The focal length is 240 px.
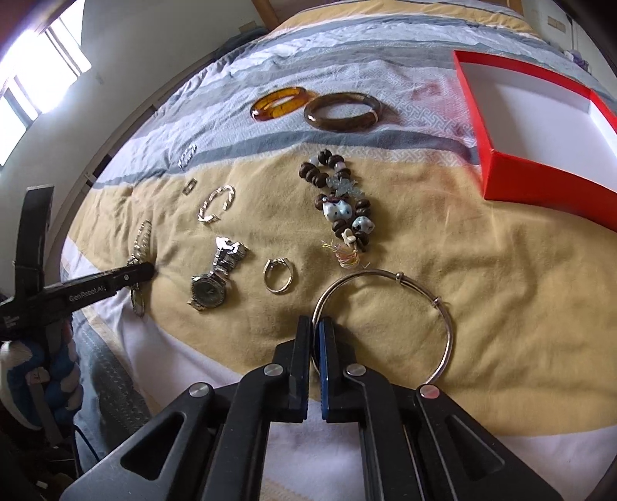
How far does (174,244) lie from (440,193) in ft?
0.69

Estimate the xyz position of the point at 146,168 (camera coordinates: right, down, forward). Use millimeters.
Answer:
(-312, -175, 337)

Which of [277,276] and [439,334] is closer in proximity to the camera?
[439,334]

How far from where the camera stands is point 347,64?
24.5 cm

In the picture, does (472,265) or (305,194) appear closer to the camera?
(472,265)

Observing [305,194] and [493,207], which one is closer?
[493,207]

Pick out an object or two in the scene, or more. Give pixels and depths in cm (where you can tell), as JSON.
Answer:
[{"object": "amber bangle", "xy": [280, 102]}, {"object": "ring", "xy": [280, 276]}, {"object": "red box", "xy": [540, 181]}, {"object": "thin silver bangle", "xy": [436, 305]}, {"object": "watch", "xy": [214, 278], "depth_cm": 14.1}, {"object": "brown bangle", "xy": [343, 110]}]

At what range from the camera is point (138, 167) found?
1.196 ft

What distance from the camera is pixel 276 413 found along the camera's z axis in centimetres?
6.4

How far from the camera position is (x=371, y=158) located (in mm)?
155

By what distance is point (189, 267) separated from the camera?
16.4 cm

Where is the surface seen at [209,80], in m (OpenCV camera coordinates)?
(-0.374, -0.655, 0.608)

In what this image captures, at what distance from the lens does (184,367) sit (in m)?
0.13

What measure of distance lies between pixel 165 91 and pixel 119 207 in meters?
1.47

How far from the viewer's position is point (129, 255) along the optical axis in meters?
0.22

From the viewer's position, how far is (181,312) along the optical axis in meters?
0.15

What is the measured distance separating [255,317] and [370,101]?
0.707 feet

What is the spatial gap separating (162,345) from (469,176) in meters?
0.24
